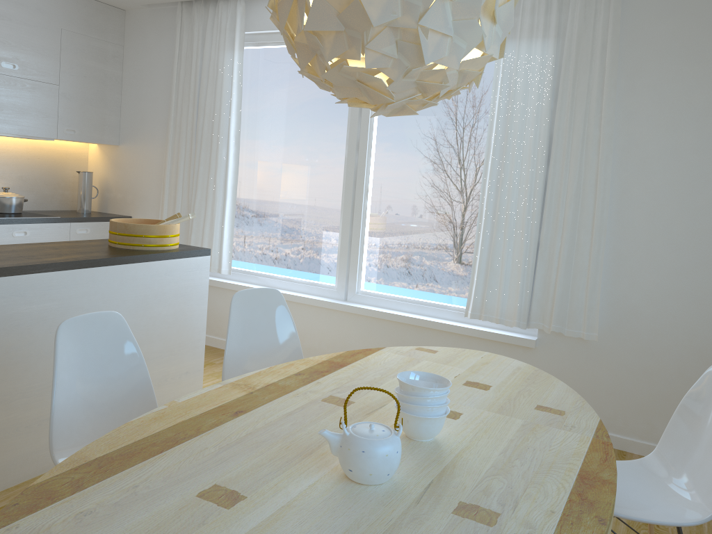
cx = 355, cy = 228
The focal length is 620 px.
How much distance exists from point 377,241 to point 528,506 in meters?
3.00

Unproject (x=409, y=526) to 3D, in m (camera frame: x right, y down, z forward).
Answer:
(0.11, 0.60, 1.23)

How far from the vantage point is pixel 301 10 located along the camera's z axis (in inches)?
55.7

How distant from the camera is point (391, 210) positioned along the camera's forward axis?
167 inches

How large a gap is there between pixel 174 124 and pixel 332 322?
6.79ft

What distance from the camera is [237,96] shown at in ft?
15.4

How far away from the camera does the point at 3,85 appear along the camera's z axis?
14.5ft

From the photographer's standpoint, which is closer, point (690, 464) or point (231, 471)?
point (231, 471)

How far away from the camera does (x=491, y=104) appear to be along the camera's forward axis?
3777 millimetres

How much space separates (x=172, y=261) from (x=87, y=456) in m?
1.95

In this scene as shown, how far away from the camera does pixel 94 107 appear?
510 cm

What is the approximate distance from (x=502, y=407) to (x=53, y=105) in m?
4.26

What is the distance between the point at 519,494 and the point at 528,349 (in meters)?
2.43

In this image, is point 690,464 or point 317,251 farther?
point 317,251

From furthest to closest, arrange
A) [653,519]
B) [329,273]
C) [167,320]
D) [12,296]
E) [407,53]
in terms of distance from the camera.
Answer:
[329,273], [167,320], [12,296], [653,519], [407,53]

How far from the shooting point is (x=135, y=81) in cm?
524

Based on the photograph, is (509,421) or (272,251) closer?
(509,421)

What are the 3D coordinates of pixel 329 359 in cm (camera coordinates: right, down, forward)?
(-10, 50, 234)

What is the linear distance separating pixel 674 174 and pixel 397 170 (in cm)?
169

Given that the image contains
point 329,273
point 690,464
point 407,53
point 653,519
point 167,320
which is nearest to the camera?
point 407,53

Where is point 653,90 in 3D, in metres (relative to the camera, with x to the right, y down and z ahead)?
(1.63, -0.76, 3.37)

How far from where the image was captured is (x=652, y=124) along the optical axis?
11.1 ft

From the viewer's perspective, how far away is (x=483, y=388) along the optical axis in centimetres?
213
